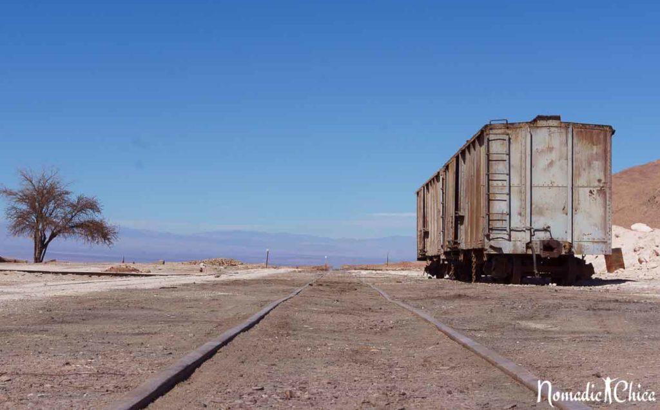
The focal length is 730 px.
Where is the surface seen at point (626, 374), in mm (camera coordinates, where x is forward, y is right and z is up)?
(5664, 2288, -1312)

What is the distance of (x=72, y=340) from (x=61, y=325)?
1.54 meters

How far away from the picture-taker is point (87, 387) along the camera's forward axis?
5.07 metres

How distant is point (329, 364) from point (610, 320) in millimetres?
5121

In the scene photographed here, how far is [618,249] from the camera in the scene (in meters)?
30.5

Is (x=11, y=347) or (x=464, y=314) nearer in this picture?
(x=11, y=347)

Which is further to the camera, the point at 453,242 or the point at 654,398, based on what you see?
the point at 453,242

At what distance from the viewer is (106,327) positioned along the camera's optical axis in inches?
352

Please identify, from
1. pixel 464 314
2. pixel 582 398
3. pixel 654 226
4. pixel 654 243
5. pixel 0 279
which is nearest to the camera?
pixel 582 398

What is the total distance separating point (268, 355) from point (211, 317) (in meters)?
3.75

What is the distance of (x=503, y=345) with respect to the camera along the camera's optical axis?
295 inches

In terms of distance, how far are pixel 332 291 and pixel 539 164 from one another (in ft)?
22.0

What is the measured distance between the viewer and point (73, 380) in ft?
17.5

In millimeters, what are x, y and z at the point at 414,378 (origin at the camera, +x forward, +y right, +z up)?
(5809, 671, -1371)

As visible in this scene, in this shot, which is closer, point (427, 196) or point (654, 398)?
point (654, 398)

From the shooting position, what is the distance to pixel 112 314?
35.5 feet

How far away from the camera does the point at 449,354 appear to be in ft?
22.8

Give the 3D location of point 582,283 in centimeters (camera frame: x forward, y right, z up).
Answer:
(2212, 763, -238)

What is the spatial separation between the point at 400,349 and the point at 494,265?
1494 cm

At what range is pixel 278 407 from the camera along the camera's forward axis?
4676 mm

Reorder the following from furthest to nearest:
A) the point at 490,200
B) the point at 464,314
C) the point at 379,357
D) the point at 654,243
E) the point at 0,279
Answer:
the point at 654,243 → the point at 0,279 → the point at 490,200 → the point at 464,314 → the point at 379,357

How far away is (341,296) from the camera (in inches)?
661

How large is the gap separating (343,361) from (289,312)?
16.4 ft
